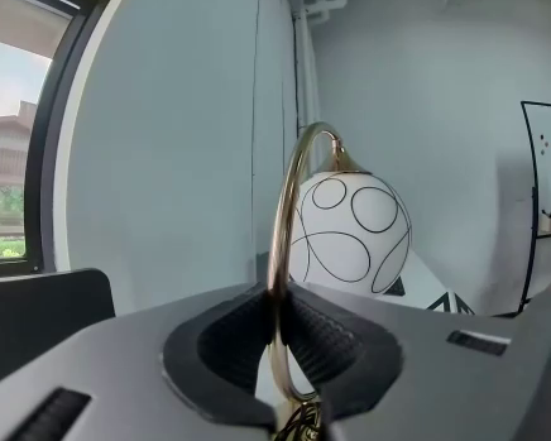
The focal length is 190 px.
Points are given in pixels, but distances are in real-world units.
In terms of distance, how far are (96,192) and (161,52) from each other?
299 millimetres

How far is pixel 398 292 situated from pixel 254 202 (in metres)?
0.609

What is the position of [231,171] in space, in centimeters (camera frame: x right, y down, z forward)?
(-12.6, -14.0, 52.6)

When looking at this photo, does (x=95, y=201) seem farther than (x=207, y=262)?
No

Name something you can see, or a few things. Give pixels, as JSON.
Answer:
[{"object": "shade", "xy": [346, 235]}, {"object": "stem", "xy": [279, 283]}]

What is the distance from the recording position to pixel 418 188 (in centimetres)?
118.5

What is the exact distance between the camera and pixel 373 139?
1236mm

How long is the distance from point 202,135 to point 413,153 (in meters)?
1.428

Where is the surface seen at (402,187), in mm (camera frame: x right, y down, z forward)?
(923, -214, 1224)

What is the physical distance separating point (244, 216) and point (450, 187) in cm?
147.9

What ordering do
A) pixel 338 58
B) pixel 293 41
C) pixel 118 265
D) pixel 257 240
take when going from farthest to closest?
1. pixel 338 58
2. pixel 293 41
3. pixel 257 240
4. pixel 118 265

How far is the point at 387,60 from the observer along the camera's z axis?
3.527ft

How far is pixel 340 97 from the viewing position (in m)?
1.257

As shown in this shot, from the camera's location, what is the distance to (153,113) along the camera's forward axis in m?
0.278

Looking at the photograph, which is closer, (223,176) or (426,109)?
(223,176)

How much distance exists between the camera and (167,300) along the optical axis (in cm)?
34.6

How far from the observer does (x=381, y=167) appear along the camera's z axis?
1.254 meters

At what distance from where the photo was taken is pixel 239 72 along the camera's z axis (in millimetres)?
508
